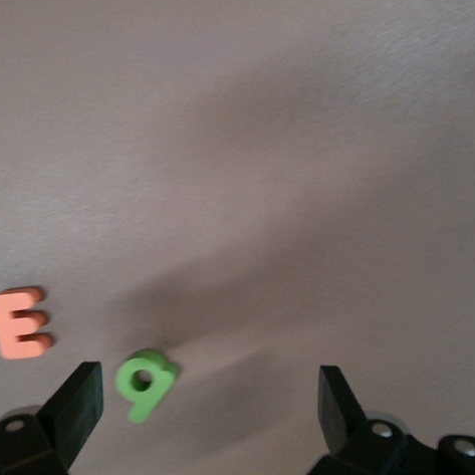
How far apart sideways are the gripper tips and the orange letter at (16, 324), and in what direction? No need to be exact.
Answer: Left 9 centimeters.
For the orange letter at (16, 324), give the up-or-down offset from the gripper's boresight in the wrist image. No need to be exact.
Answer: Up 2 centimeters.
